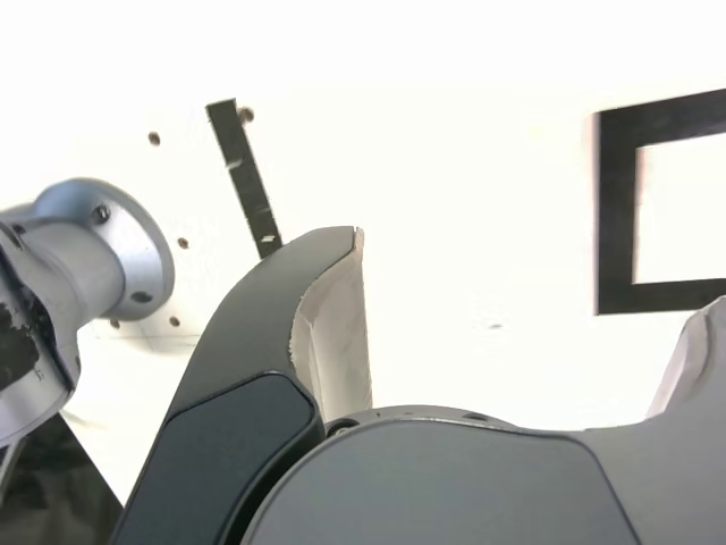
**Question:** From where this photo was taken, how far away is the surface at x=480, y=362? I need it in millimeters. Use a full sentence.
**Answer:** From the viewpoint of this photo, the surface at x=480, y=362 is 274 mm away.

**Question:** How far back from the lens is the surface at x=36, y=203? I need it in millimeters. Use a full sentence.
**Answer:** The scene depth at the surface at x=36, y=203 is 296 mm.

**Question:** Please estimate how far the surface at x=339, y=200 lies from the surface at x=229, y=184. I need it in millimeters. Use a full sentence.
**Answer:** The surface at x=229, y=184 lies at a distance from the surface at x=339, y=200 of about 68 mm.

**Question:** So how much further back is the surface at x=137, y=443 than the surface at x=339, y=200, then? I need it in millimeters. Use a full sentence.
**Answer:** The front-to-back separation from the surface at x=339, y=200 back to the surface at x=137, y=443 is 173 mm.

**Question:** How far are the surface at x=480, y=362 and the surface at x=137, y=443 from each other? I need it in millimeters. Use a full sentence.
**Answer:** Measured in 3D, the distance from the surface at x=480, y=362 to the surface at x=137, y=443 is 340 mm.

